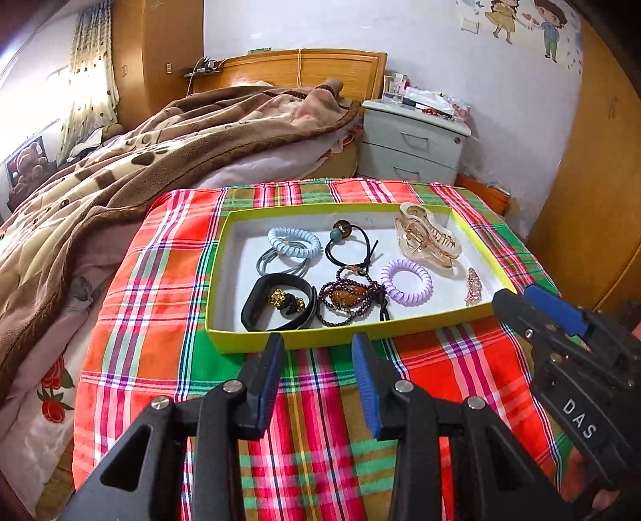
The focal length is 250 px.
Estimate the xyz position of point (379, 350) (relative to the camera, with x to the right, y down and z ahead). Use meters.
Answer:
(0.049, 0.058, 0.182)

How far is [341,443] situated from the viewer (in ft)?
0.438

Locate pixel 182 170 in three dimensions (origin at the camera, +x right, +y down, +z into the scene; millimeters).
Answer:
(-277, -215, 418)

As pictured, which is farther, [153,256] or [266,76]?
[266,76]

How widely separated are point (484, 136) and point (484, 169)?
0.225m

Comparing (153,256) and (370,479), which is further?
(153,256)

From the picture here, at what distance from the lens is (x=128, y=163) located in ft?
1.736

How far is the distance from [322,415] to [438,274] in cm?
18.2

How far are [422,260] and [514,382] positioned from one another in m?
0.162

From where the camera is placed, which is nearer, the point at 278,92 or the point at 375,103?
the point at 375,103

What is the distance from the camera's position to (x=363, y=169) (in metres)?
0.897

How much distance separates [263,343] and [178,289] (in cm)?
11.3

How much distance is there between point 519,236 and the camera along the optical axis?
3.529 feet

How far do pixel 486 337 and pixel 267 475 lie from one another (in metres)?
0.216

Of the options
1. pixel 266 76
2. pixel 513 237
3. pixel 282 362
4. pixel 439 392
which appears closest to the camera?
pixel 282 362

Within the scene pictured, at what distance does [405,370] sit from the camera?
16.7 cm

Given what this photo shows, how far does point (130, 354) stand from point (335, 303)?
0.186 metres

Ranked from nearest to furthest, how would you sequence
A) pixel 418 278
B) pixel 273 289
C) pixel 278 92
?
1. pixel 273 289
2. pixel 418 278
3. pixel 278 92

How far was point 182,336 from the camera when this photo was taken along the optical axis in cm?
17.8

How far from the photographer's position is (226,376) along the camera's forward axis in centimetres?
16.0

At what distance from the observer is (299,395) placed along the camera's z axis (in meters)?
0.154

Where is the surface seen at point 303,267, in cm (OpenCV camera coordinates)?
(-1.3, -0.8, 23.5)

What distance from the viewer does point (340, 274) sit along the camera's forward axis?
9.13 inches
